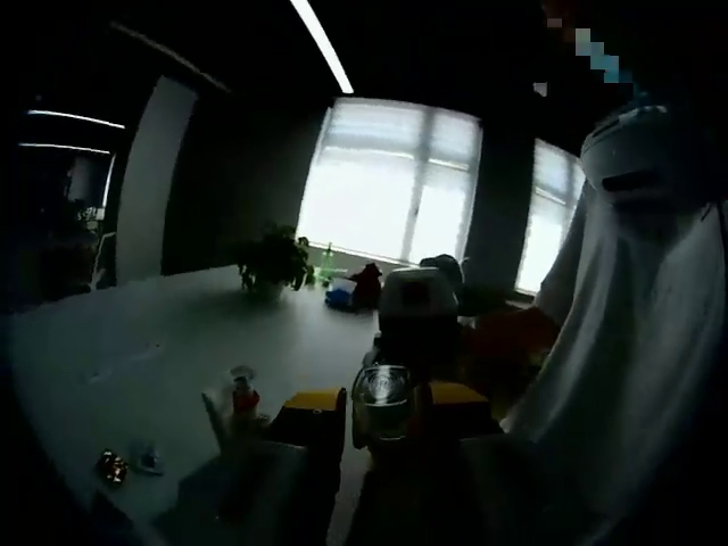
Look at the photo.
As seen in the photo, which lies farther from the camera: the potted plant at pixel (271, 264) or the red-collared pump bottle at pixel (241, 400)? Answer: potted plant
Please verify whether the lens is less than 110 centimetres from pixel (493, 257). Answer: no
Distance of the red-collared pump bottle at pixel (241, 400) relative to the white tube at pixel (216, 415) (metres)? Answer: 0.055
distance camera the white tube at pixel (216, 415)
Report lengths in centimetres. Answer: 21.2
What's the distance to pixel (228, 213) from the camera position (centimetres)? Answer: 256.6
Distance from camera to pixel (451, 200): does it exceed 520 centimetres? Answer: no
